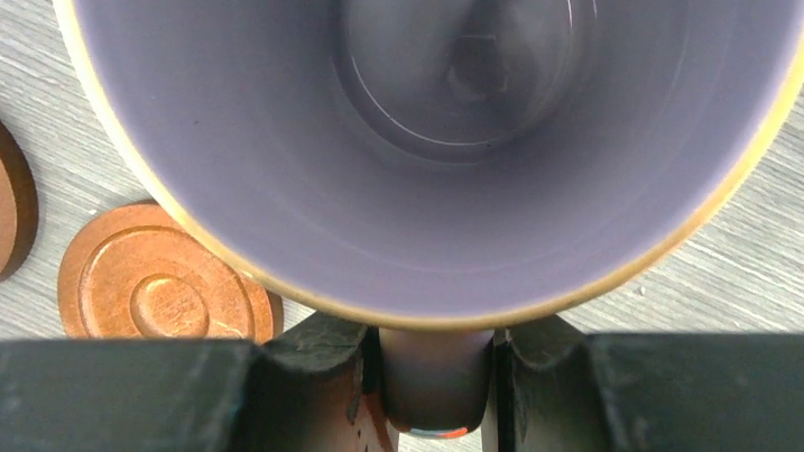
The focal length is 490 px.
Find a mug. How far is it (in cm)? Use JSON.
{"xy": [440, 112], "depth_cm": 17.3}
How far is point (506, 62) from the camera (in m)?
0.17
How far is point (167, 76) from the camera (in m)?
0.07
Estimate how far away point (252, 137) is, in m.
0.08
